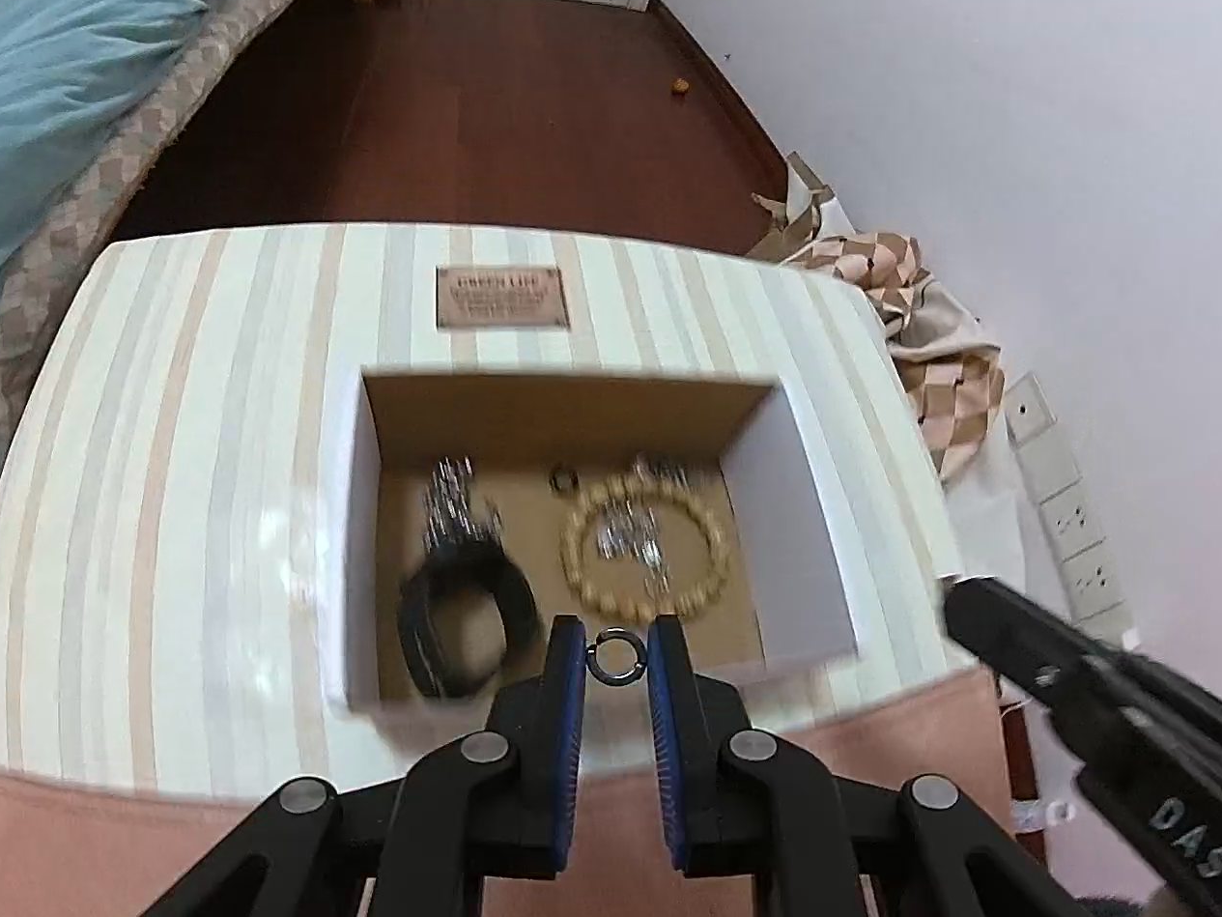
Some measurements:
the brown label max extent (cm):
7.3
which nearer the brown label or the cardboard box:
cardboard box
